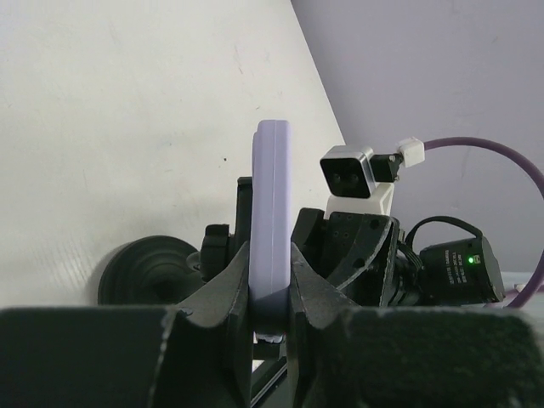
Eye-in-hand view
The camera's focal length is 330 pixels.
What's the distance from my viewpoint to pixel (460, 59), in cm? 66.0
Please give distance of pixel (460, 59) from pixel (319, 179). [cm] 37.4
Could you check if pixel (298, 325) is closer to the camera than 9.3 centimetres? yes
